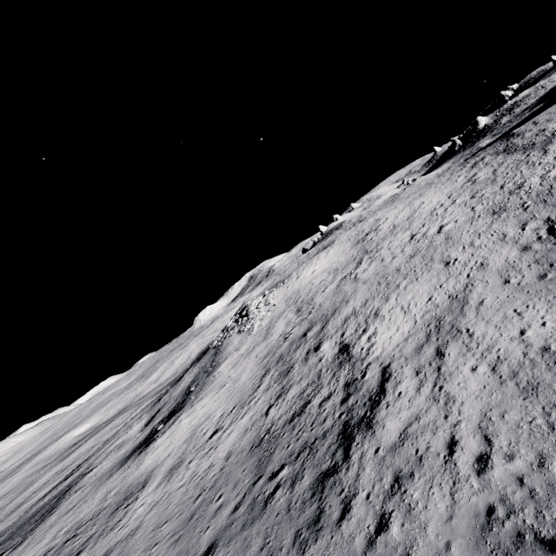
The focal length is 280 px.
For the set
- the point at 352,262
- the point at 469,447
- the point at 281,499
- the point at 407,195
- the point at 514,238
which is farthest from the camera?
the point at 407,195

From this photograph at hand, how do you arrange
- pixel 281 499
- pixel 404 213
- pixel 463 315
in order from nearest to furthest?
pixel 281 499 < pixel 463 315 < pixel 404 213

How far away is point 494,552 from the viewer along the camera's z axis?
245 inches

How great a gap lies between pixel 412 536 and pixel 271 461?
801 cm

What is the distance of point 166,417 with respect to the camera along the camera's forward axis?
33531mm

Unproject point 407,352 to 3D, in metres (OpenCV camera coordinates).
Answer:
(6.91, 3.98, 14.90)

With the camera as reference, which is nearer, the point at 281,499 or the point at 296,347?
the point at 281,499

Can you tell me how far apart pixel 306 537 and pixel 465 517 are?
5.12 metres

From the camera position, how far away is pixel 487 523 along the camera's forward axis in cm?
675

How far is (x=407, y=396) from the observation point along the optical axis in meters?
12.2

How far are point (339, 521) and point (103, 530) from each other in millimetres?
18501

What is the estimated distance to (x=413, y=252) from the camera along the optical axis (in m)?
25.3

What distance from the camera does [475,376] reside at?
10812 mm

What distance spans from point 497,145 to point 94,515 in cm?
5809

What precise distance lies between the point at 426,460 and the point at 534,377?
15.1 ft

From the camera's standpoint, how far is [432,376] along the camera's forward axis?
12.2 m

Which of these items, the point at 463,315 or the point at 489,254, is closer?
the point at 463,315

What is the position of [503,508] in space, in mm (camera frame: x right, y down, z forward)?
(5525, 5652, 6812)

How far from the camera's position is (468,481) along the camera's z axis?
779 centimetres

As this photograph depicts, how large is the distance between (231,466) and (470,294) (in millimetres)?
16656

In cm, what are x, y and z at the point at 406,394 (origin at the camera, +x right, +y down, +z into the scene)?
(566, 516, 1228)

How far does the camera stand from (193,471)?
18.2 m

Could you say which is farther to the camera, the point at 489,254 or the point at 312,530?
the point at 489,254
